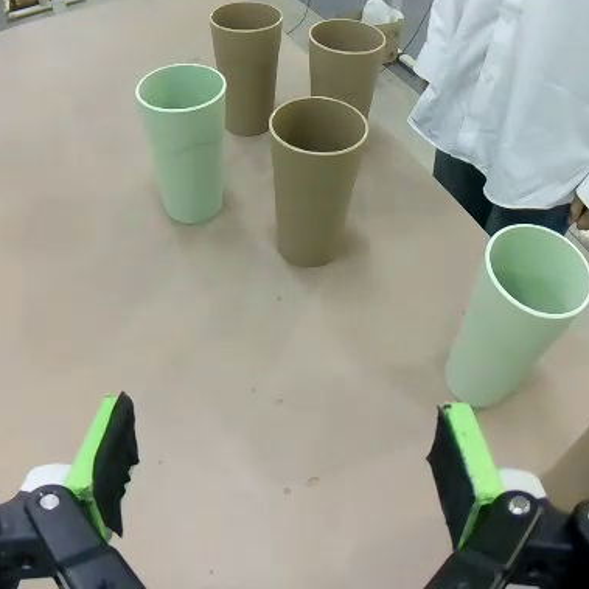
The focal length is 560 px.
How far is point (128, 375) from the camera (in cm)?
49.1
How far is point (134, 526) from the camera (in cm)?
39.6
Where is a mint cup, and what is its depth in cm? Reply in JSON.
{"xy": [181, 121], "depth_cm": 50.6}
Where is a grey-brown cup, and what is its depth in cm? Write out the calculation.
Pixel: (316, 131)
Endpoints: (318, 97), (318, 264)
Apparent size = 264 - 97 = 167 px
Physical size: about 16.8 cm
Depth = focal length * physical size / apparent size = 560 * 16.8 / 167 = 56.3 cm
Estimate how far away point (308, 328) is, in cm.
52.4
